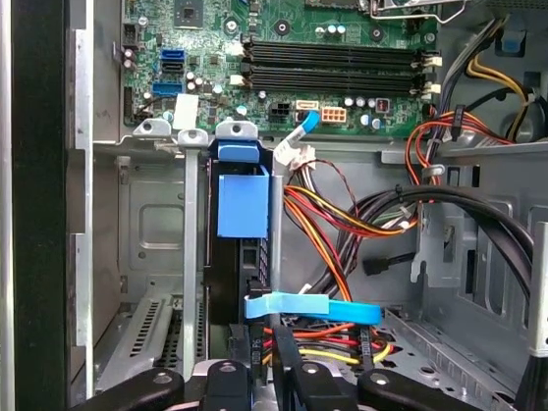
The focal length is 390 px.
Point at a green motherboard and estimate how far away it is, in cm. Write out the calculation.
Pixel: (197, 6)
Endpoints: (123, 37), (434, 46)
Size in pixels = sqrt((434 - 123)^2 + (46 - 37)^2) = 311 px
Physical size ≈ 24.1 cm
Distance from the camera = focal length * physical size / size in pixels = 390 * 24.1 / 311 = 30.2 cm
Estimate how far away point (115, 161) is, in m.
0.298
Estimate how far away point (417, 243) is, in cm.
27.3
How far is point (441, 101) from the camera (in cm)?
30.2
